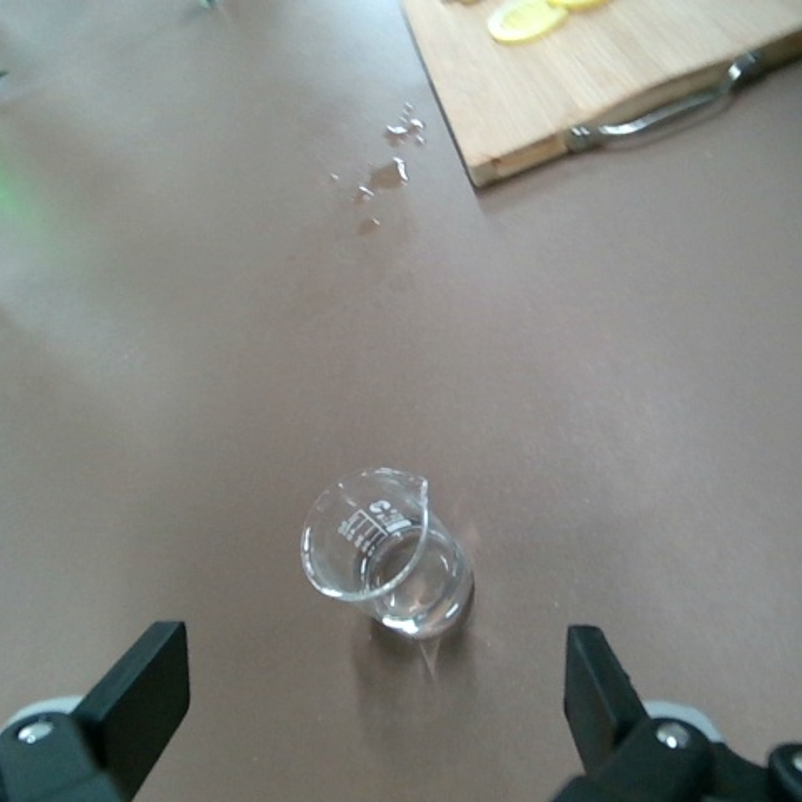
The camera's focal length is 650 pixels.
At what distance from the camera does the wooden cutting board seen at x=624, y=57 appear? 405 millimetres
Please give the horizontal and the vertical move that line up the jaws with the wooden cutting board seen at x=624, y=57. right: 139 millimetres / up: 249 millimetres
